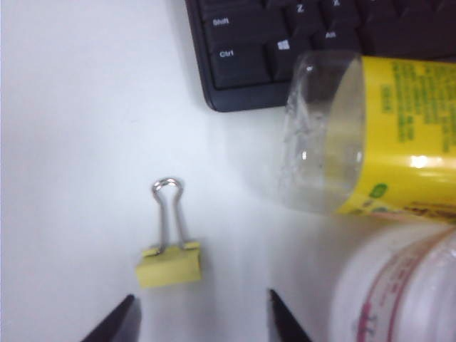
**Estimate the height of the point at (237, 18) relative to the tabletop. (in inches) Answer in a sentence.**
It's 1.0 inches up.

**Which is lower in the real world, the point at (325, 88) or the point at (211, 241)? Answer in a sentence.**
It's the point at (211, 241).

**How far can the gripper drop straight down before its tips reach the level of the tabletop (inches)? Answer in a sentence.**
The tips are 1.9 inches up.

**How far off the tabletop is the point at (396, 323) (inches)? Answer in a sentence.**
Its height is 1.7 inches.

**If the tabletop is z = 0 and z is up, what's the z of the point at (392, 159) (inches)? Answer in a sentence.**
It's 2.1 inches up.

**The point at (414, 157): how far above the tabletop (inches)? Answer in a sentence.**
Its height is 2.2 inches.

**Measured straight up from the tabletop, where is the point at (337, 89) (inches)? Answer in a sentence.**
Its height is 2.1 inches.

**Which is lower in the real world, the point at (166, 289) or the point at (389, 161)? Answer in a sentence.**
The point at (166, 289) is lower.

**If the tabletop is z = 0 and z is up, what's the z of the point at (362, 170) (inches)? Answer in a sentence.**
It's 2.0 inches up.

